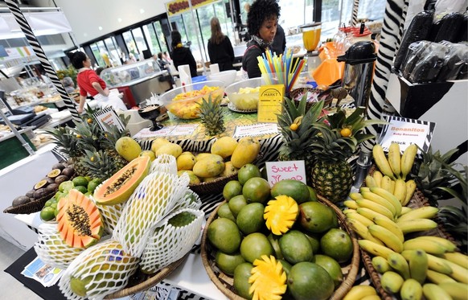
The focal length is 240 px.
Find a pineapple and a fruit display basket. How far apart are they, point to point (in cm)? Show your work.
Pineapple: pixel (337, 152), depth ≈ 80.3 cm
Fruit display basket: pixel (228, 281), depth ≈ 69.1 cm
Offset in the image plane ≈ 50.9 cm
Depth offset = 80.3 − 69.1 = 11.2 cm
Straight-line distance = √(offset in the image plane² + depth offset²) = √(50.9² + 11.2²) = 52.1 cm
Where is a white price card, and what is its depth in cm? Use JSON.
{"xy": [406, 133], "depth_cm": 85.4}
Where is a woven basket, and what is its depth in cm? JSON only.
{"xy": [436, 232], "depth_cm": 62.3}
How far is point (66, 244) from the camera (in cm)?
72.2
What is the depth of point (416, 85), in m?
0.790
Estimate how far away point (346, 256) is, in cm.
65.5
